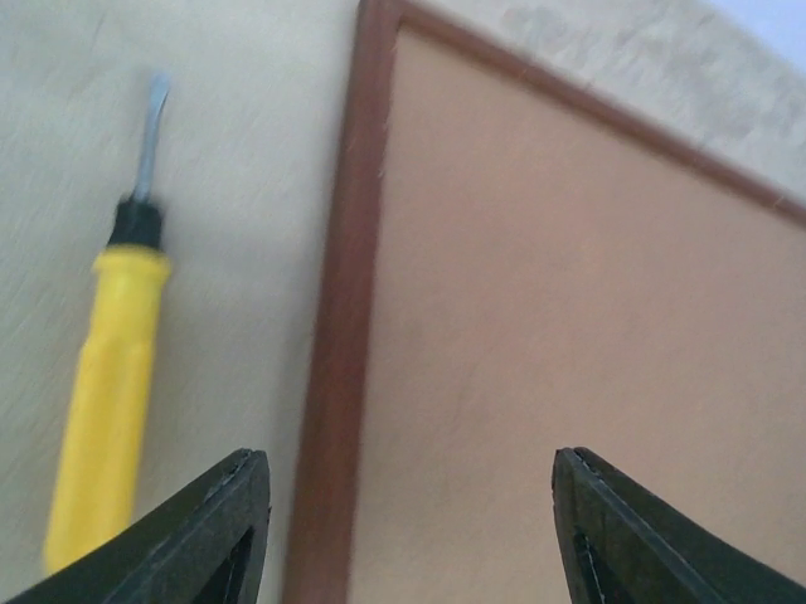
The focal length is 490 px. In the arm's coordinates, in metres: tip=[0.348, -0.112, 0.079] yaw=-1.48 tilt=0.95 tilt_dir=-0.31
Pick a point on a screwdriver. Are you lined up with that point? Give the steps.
Screwdriver: at (96, 481)
Where the gripper would land if it went straight down: (310, 490)
Gap right in the image ≈ -0.056 m
Gap up in the image ≈ 0.000 m
Image right, in the arm's axes = (cos(yaw), sin(yaw)) = (cos(-1.48), sin(-1.48)) = (0.091, -0.996)
Image up, in the arm's axes = (-sin(yaw), cos(yaw)) = (0.996, 0.091)
Move = gap right × image right + gap up × image up = -0.056 × (0.091, -0.996) + 0.000 × (0.996, 0.091) = (-0.005, 0.056) m
Goal = tip + move = (0.348, -0.112) + (-0.005, 0.056) = (0.343, -0.056) m
Distance to move = √((-0.005)² + 0.056²) = 0.056 m
Lined up (within 0.02 m)? 0.056 ≥ 0.02, so no
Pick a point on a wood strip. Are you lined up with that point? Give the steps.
Wood strip: at (320, 540)
Where the gripper would land if it went straight down: (310, 490)
Gap right in the image ≈ 0.004 m
Gap up in the image ≈ -0.014 m
Image right, in the arm's axes = (cos(yaw), sin(yaw)) = (cos(-1.48), sin(-1.48)) = (0.091, -0.996)
Image up, in the arm's axes = (-sin(yaw), cos(yaw)) = (0.996, 0.091)
Move = gap right × image right + gap up × image up = 0.004 × (0.091, -0.996) + (-0.014) × (0.996, 0.091) = (-0.014, -0.005) m
Goal = tip + move = (0.348, -0.112) + (-0.014, -0.005) = (0.334, -0.117) m
Distance to move = √((-0.014)² + (-0.005)²) = 0.015 m
Lined up (within 0.02 m)? 0.015 < 0.02, so yes
